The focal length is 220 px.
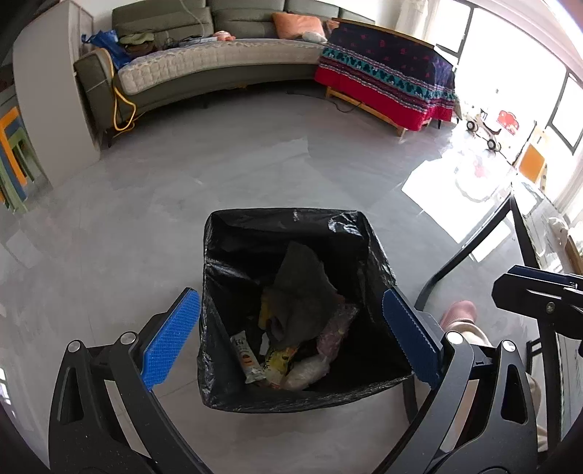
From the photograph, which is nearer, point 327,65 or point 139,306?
point 139,306

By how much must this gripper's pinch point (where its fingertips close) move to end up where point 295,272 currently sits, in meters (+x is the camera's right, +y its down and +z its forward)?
(0.005, 0.048, 0.329)

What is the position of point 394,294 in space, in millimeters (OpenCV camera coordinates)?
(49, 29, 97)

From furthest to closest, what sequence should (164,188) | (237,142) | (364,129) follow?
(364,129) → (237,142) → (164,188)

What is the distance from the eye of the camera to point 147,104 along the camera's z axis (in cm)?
84.7

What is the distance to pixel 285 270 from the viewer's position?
1.512ft

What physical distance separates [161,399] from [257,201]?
63.3cm

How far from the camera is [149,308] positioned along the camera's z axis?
458 mm

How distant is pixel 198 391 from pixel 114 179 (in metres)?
0.867

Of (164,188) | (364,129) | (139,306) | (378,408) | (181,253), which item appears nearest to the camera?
(378,408)

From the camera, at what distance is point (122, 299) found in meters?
0.452

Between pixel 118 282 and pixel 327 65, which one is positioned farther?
pixel 327 65

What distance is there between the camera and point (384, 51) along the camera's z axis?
917 mm

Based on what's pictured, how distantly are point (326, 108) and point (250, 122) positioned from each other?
54.3 cm

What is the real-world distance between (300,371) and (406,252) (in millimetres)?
502

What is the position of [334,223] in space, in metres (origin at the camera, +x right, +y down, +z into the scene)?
(0.076, -0.017, 0.408)

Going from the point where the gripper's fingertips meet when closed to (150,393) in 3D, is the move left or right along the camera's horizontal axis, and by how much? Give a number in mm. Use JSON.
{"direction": "left", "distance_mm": 41}

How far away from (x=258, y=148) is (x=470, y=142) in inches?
85.73

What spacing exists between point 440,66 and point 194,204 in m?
1.528

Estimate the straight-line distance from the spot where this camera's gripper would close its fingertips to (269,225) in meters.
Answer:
0.273

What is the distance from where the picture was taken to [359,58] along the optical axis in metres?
1.046

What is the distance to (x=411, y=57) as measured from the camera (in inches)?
32.61

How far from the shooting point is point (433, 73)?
82.4 cm

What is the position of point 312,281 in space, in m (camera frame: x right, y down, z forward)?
(0.040, 0.100, 0.454)

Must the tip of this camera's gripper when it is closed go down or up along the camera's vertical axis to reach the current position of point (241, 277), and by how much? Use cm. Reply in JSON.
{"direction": "down", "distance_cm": 5.3}

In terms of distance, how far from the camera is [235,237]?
0.404 m

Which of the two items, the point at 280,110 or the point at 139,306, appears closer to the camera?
the point at 139,306
